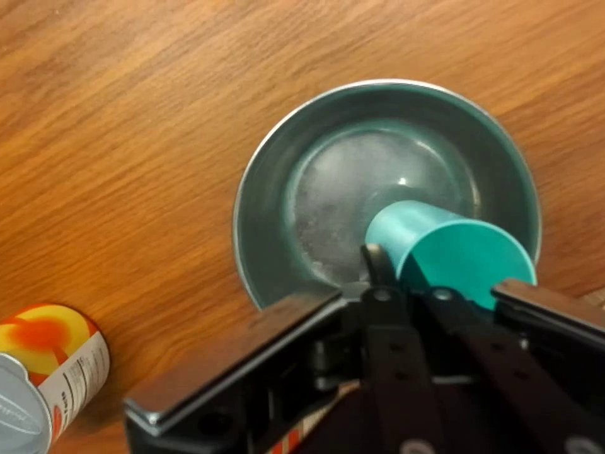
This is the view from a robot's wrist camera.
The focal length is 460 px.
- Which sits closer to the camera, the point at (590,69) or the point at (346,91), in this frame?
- The point at (346,91).
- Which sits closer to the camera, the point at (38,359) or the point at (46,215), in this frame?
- The point at (38,359).
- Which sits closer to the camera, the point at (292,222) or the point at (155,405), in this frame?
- The point at (155,405).
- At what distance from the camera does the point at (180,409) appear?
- About 8.5 centimeters.
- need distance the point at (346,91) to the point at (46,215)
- About 18.2 centimeters.
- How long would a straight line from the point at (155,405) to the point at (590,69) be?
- About 23.0 centimeters.
